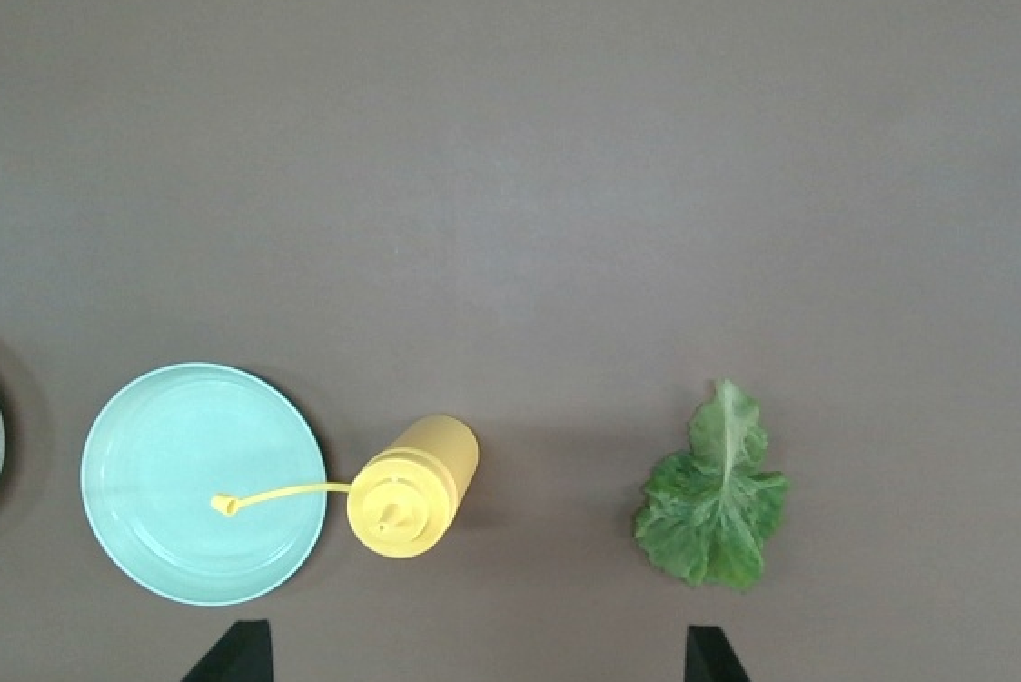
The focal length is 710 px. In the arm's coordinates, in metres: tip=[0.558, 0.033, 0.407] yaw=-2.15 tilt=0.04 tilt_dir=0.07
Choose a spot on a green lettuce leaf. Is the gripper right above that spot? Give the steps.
Green lettuce leaf: pixel (713, 510)
Where the gripper would land: (527, 418)
Gap right in the picture ≈ 0.147 m
Gap up in the picture ≈ -0.073 m
Picture right, in the arm's axes = (cos(yaw), sin(yaw)) = (cos(-2.15), sin(-2.15)) = (-0.547, -0.837)
Picture up, in the arm's axes = (-sin(yaw), cos(yaw)) = (0.837, -0.547)
Move = gap right * picture right + gap up * picture up = 0.147 * (-0.547, -0.837) + (-0.073) * (0.837, -0.547) = (-0.142, -0.083) m
Target = tip + move = (0.558, 0.033) + (-0.142, -0.083) = (0.416, -0.050) m
Distance to move = sqrt((-0.142)^2 + (-0.083)^2) = 0.164 m
Lined up (within 0.02 m)? 0.164 >= 0.02, so no
